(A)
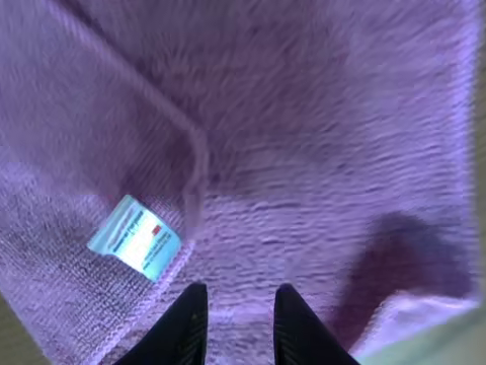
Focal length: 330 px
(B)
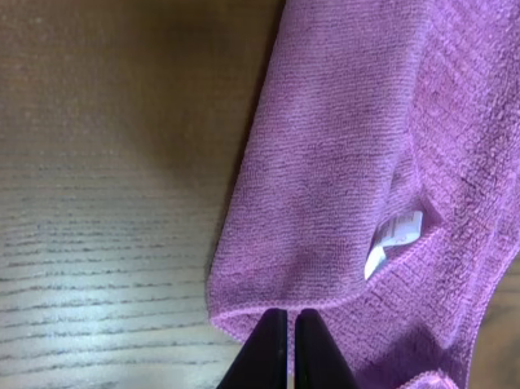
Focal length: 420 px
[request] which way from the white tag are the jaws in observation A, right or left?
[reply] right
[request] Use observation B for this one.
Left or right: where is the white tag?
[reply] right
